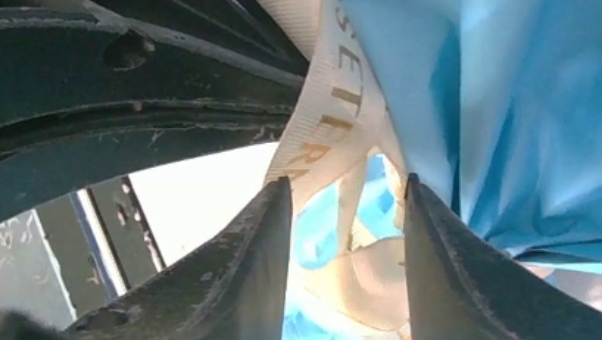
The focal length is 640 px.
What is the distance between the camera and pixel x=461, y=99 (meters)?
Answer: 0.156 meters
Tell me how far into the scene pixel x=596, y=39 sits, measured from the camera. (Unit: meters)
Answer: 0.144 meters
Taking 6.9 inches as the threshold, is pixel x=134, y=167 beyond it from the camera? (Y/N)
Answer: N
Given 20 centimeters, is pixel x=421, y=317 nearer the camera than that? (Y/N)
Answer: Y
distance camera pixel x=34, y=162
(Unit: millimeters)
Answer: 118 millimeters
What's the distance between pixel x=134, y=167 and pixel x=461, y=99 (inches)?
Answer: 3.1 inches
